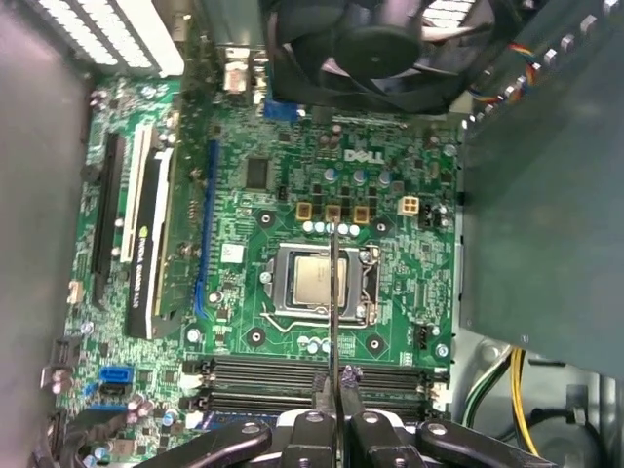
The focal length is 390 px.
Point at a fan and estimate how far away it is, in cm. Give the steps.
Position in the image: (343, 54)
Edge pixels: (269, 57), (494, 57)
Size in the image = 494 − 269 = 225 px
Real size ≈ 9.4 cm
Depth = focal length × real size ÷ size in the image = 390 × 9.4 ÷ 225 = 16.3 cm
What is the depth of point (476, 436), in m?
0.092
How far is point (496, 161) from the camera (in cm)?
22.4
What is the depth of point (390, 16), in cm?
14.4
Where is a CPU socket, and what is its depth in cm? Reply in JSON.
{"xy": [299, 288], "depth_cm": 24.2}
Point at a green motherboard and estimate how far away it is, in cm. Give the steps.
Position in the image: (217, 194)
Edge pixels: (77, 235), (452, 274)
Size in the image = √((452 − 77)² + (274 − 235)²) = 377 px
Real size ≈ 24.2 cm
Depth = focal length × real size ÷ size in the image = 390 × 24.2 ÷ 377 = 25.0 cm
